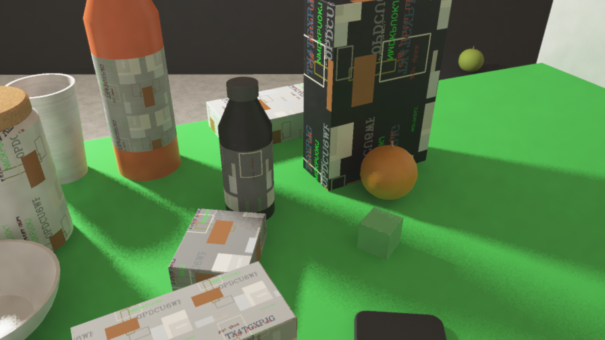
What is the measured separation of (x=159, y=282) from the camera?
435mm

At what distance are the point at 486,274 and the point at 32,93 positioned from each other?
0.530 m

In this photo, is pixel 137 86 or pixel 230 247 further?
pixel 137 86

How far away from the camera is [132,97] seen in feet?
1.707

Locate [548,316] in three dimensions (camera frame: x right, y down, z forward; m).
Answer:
(0.206, 0.123, 0.404)

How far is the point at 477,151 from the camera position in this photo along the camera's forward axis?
2.103 feet

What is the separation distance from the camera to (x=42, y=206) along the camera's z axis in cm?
43.7

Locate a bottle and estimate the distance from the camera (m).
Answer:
[246, 150], 0.459 m

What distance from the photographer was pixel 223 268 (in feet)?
1.344

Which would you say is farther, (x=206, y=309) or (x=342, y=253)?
(x=342, y=253)

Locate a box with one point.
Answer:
(217, 245)

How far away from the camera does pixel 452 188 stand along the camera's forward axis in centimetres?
56.6

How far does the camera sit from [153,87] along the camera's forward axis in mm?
528

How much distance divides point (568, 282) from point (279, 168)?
1.089 feet

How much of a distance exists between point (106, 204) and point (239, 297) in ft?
0.928

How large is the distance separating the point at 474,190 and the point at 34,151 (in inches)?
18.06

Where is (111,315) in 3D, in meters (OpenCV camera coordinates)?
(-0.122, 0.092, 0.306)

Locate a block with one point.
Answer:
(379, 233)

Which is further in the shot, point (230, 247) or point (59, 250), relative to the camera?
point (59, 250)

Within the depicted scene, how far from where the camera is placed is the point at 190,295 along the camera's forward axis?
0.321 m

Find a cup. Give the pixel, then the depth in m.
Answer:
(59,121), 0.527 m
